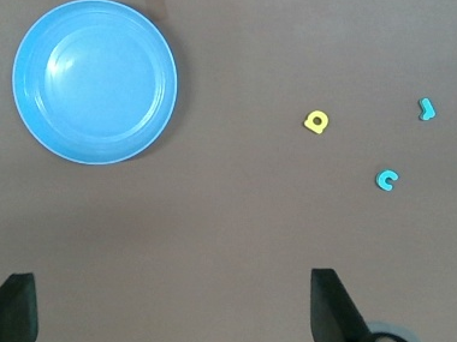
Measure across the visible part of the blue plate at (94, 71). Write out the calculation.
Physical span ≈ 19.5 cm
Edges: (13, 81), (176, 81)
Span in pixels = 176 − 13 = 163 px
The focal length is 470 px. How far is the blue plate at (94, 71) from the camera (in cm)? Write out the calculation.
Distance from the camera = focal length × physical span / span in pixels = 470 × 19.5 / 163 = 56.2 cm
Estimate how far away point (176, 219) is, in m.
0.592
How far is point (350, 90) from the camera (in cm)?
57.1
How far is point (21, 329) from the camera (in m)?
0.137
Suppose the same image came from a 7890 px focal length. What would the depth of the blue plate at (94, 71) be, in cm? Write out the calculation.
Distance from the camera = focal length × physical span / span in pixels = 7890 × 19.5 / 163 = 943.9 cm
